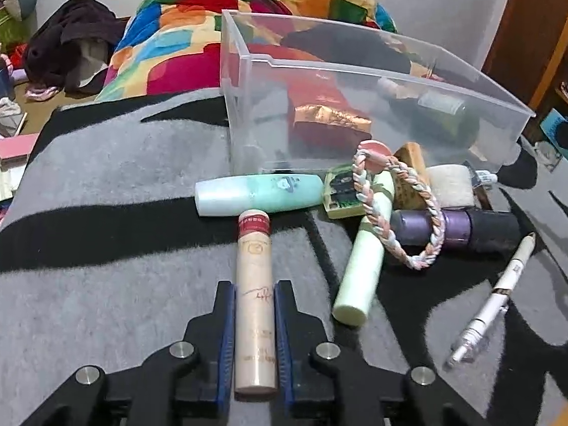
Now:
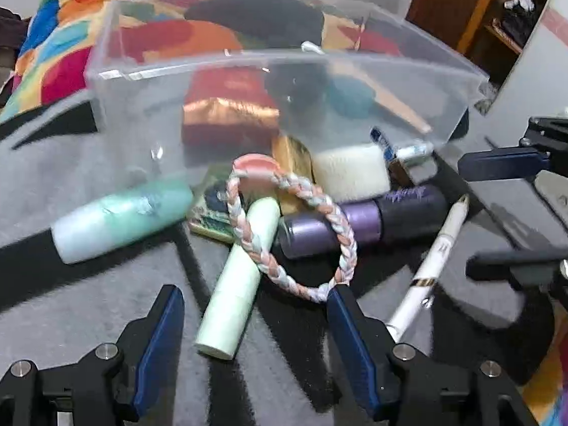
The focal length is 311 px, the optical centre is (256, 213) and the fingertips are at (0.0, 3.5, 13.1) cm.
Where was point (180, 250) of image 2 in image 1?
[310, 234]
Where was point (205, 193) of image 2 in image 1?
[330, 182]
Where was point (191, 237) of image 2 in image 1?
[318, 222]
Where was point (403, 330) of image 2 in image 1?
[486, 327]
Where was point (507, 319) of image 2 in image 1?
[561, 341]
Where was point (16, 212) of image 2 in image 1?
[142, 176]
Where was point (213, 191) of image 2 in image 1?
[337, 179]
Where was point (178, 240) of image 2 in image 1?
[308, 225]
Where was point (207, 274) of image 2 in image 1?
[334, 254]
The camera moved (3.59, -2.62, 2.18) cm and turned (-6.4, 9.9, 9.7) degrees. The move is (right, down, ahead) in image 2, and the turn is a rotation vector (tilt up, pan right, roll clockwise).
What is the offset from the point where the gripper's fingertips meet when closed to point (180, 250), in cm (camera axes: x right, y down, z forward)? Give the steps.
In image 1: (310, 234)
Lens distortion: small
Corrected for the turn = (310, 234) rotated by (6.4, -9.9, -9.7) degrees = (256, 194)
Disparity in x = 256 - 180 = 76 px
Pixels from centre = 256 - 256 = 0 px
Depth = (focal length × move right - pixels from centre × move ahead) / disparity = (311 × 3.59 - 0 × 2.18) / 76 = (1116.49 - 0) / 76 = 1116.49 / 76 = 14.7 cm
Right of the camera = (x - centre x) × depth / focal length = (180 - 256) × 14.7 / 311 = -3.6 cm
Down from the camera = (y - centre y) × depth / focal length = (250 - 213) × 14.7 / 311 = 1.7 cm
Offset = (right, down, depth) - fingertips = (-3.6, 1.7, 14.7) - (0.0, 3.5, 13.1) = (-3.6, -1.8, 1.6) cm
Between the fingers? no
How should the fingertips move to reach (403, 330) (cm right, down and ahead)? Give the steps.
In image 1: (486, 327)
Lens distortion: large, but it has little effect on this depth
Corrected for the turn = (486, 327) rotated by (6.4, -9.9, -9.7) degrees = (418, 249)
Disparity in y = 249 - 330 = -81 px
Pixels from centre = 249 - 213 = 36 px
Depth = (focal length × move down - pixels from centre × move ahead) / disparity = (311 × (-2.62) - 36 × 2.18) / (-81) = (-814.82 - 78.48) / (-81) = -893.3 / (-81) = 11.0 cm
Right of the camera ≈ 6.0 cm
Down from the camera ≈ 4.8 cm
Offset = (right, down, depth) - fingertips = (6.0, 4.8, 11.0) - (0.0, 3.5, 13.1) = (6.0, 1.3, -2.1) cm
Between the fingers? no
